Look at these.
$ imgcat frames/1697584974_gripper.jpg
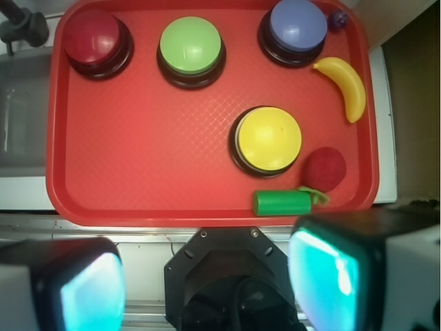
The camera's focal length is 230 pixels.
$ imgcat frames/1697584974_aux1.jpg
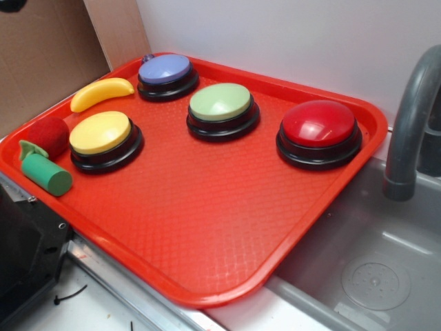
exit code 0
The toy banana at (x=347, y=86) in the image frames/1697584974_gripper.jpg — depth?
~273 millimetres
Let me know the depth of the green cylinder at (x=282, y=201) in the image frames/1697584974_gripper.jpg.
~253 millimetres
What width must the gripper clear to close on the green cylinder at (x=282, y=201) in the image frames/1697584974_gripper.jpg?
~27 millimetres
